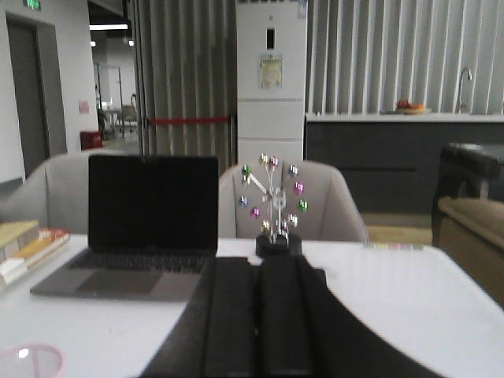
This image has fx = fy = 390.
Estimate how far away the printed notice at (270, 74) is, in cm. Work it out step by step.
Actual size ~ 28.5 cm
Opposite edges: (270, 53), (270, 87)
Size in the image = 87 - 53 = 34 px
Distance = focal length * actual size / size in the image = 390 * 28.5 / 34 = 326.9 cm
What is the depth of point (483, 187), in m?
1.781
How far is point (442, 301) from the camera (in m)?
0.673
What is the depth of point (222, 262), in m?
0.110
